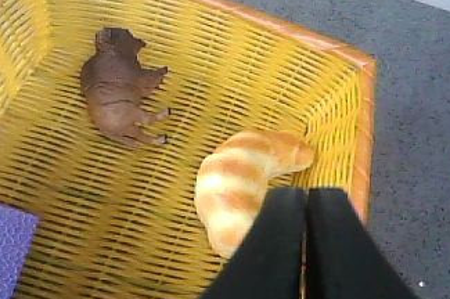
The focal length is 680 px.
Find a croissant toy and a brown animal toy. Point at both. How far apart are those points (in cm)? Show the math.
Croissant toy: pixel (234, 173), depth: about 46.0 cm
Brown animal toy: pixel (114, 80), depth: about 49.2 cm
Gap in the image plane: about 10.9 cm
Depth gap = 49.2 - 46.0 = 3.2 cm
Straight-line distance = sqrt(gap in the image plane^2 + depth gap^2) = sqrt(10.9^2 + 3.2^2) = 11.4 cm
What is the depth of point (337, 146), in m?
0.51
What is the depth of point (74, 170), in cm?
46.9
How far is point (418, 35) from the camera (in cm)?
69.8
